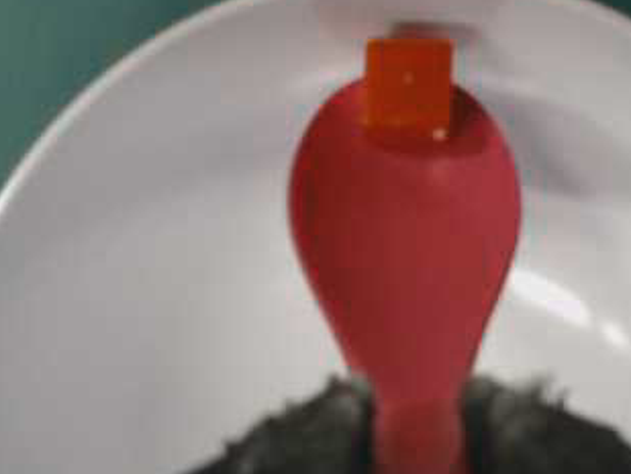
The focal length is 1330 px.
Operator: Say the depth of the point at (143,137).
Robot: roughly 23.8 centimetres
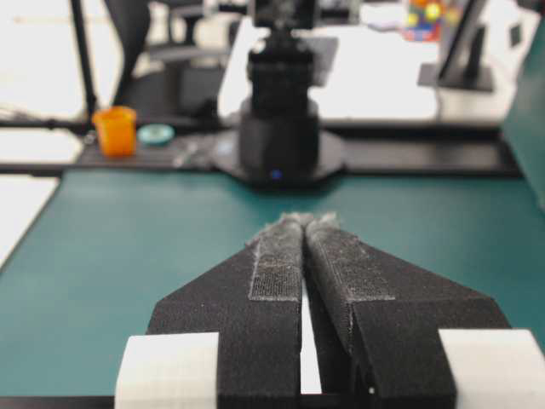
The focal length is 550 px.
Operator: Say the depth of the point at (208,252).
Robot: roughly 66.0 centimetres
